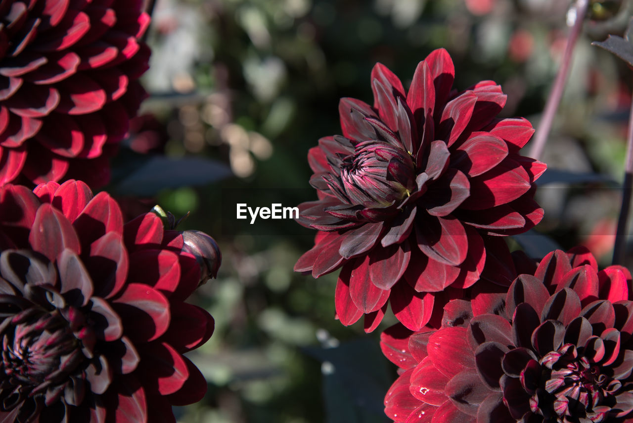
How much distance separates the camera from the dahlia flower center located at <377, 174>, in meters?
I'd estimate 0.254 m.

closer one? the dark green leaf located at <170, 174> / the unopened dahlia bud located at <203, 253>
The nearer one is the unopened dahlia bud.

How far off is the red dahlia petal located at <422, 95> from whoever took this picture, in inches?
10.5 in from the camera.

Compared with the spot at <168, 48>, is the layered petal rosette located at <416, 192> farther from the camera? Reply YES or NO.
NO

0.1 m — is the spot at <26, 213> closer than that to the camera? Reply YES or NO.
NO

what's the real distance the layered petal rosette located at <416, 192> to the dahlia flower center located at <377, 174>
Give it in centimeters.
My estimate is 1.6 cm.

